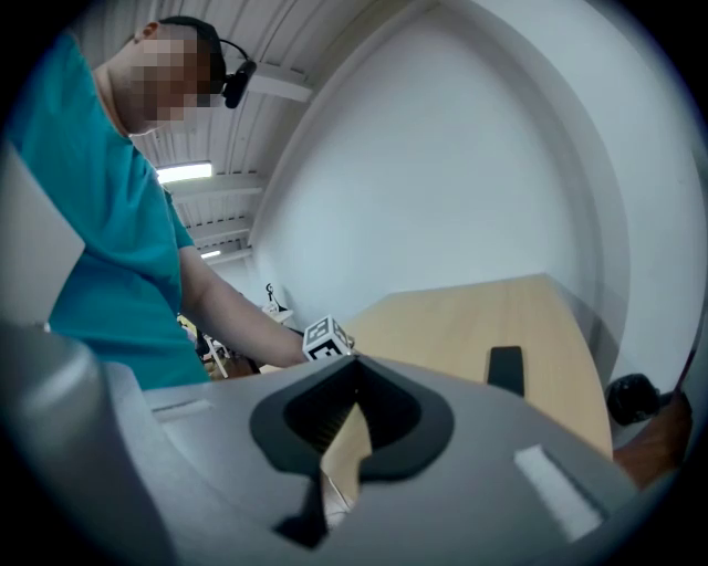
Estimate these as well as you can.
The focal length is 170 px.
Which is the more distant of the surface at (393, 300) and the surface at (482, 369)? Answer in a sentence.

Ranking the surface at (393, 300) and the surface at (482, 369) by depth, the farther comes out as the surface at (393, 300).

the depth at the surface at (258, 296)? Answer in a sentence.

The camera is separated from the surface at (258, 296) by 4.5 m.

How much distance separates the camera from the surface at (345, 161)? Answer in a sentence.

Looking through the camera, the surface at (345, 161) is about 1.2 m away.

How far is it from the surface at (393, 300) over to the surface at (345, 161)? Answer in a sentence.

Between the surface at (393, 300) and the surface at (345, 161), the distance is 1.1 m.

Straight-line distance, the surface at (258, 296) to the surface at (361, 239)? Answer in a sentence.

The 3D distance between the surface at (258, 296) and the surface at (361, 239) comes to 4.4 m.

Estimate the real-world distance between the surface at (368, 292) and the surface at (482, 369). Answer in a sentence.

A string stretched from the surface at (368, 292) to the surface at (482, 369) would measure 1.2 m.

